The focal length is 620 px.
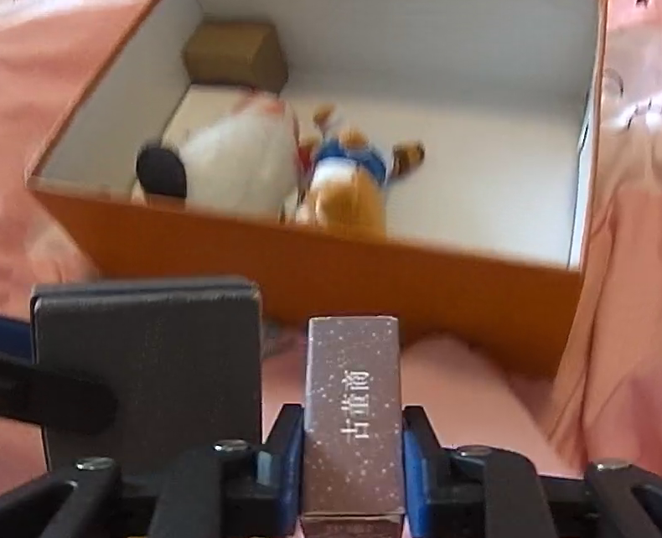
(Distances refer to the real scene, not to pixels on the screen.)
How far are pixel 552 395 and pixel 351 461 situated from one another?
22.6 cm

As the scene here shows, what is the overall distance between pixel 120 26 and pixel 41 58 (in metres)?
0.08

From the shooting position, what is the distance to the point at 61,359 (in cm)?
16.5

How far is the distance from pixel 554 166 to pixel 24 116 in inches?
14.86

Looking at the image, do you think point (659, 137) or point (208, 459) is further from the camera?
point (659, 137)

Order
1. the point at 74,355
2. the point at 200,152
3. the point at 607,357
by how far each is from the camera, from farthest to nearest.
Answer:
the point at 200,152 > the point at 607,357 > the point at 74,355

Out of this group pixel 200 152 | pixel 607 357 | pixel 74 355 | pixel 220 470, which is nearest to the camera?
pixel 220 470

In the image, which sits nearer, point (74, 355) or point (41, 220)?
point (74, 355)

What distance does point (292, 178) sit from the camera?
0.37 meters

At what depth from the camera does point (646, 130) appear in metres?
0.40

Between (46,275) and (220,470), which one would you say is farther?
(46,275)

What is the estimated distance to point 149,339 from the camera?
17.0 centimetres

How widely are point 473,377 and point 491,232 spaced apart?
0.12 meters

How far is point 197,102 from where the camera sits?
1.469ft

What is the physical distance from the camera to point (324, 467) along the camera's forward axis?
0.12m

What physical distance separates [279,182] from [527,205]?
0.15 m

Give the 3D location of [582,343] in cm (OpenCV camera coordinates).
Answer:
(13.7, 4.0, 32.1)

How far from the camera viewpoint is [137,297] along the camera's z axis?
0.17 m

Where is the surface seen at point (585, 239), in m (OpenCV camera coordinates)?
(0.102, -0.012, 0.237)

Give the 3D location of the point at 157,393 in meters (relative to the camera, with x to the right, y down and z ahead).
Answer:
(-0.049, 0.035, 0.171)

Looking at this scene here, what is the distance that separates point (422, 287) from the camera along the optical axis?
0.28m

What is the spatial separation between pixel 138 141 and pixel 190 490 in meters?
0.37

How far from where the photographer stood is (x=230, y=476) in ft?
0.32
